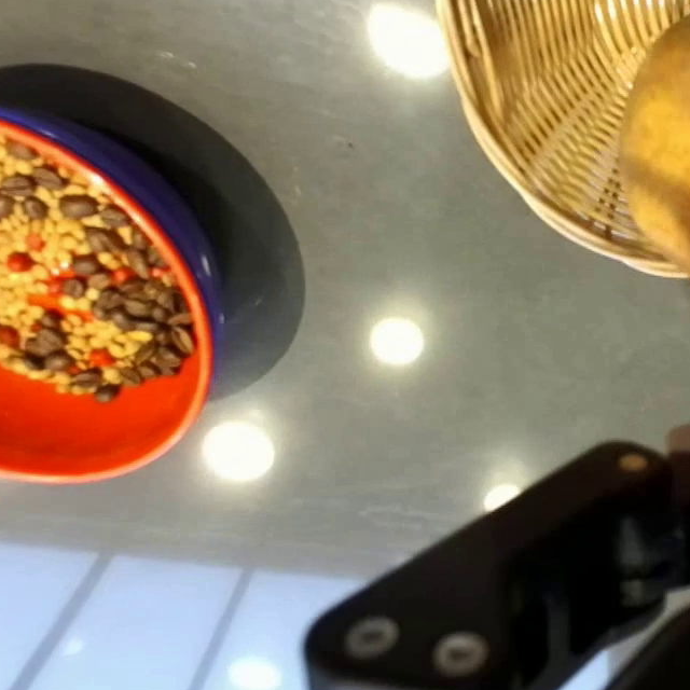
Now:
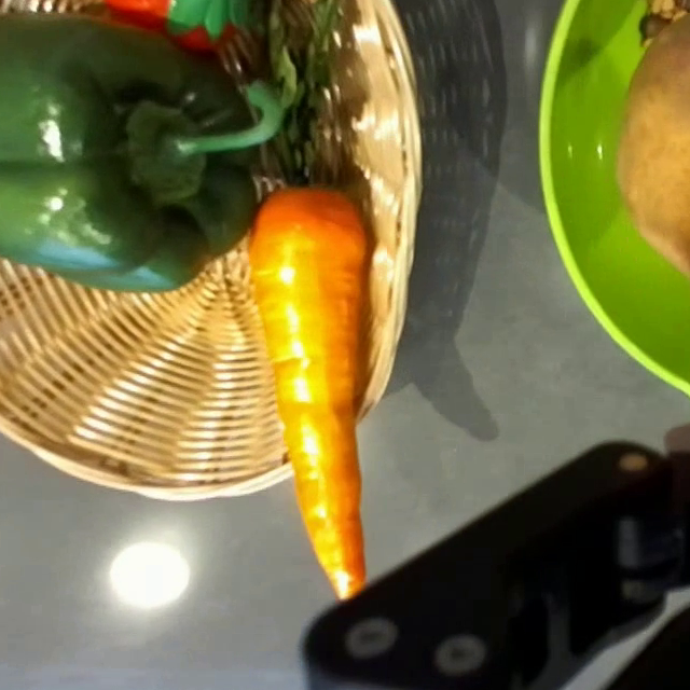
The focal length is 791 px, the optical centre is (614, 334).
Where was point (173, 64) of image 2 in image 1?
out of view
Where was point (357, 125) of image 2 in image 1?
out of view
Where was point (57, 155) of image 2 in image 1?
out of view
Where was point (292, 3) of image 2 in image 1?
out of view
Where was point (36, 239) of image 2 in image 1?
out of view
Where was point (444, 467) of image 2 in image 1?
out of view
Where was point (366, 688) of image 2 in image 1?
on the gripper
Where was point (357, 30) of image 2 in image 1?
out of view
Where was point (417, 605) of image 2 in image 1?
on the gripper
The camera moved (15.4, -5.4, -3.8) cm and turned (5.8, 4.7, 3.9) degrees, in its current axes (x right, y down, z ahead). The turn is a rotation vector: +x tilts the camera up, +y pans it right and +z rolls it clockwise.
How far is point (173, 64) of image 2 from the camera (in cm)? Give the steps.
Match in image 1: out of view, so can't triangulate
Estimated depth ≈ 23.1 cm
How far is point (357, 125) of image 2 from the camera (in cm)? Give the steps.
Match in image 1: out of view, so can't triangulate
Estimated depth ≈ 27.5 cm
